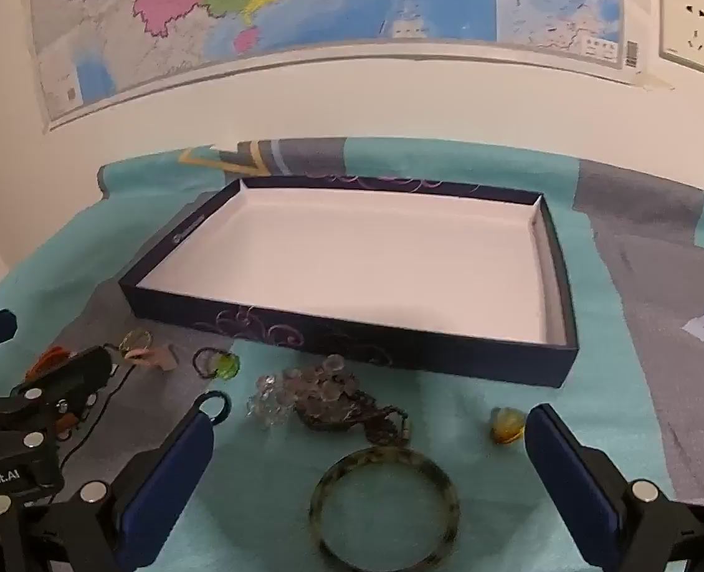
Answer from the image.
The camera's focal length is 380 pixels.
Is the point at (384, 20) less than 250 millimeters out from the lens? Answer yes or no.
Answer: No
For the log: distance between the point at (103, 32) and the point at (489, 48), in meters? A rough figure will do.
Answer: Just about 0.55 meters.
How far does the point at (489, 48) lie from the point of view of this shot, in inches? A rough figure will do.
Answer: Roughly 12 inches from the viewpoint.
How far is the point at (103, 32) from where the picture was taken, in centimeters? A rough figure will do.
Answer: Depth: 40 centimeters.
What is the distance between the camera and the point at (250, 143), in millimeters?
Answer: Roughly 445 millimeters from the viewpoint.
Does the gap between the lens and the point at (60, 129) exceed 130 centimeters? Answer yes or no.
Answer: No
